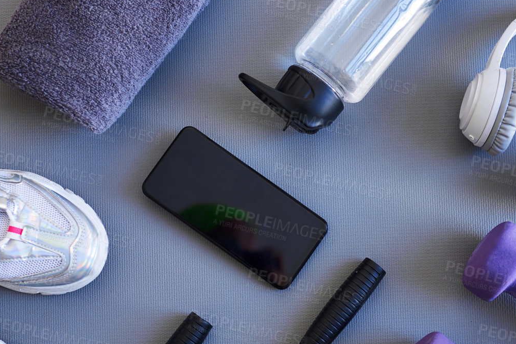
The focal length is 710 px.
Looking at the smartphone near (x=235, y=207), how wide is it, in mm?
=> 71 mm.
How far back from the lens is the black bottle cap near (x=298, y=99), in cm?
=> 57 cm.
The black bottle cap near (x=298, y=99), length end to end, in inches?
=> 3 in.
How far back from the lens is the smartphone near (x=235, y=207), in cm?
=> 61 cm.
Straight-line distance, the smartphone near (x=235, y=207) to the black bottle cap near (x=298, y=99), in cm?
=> 11 cm.
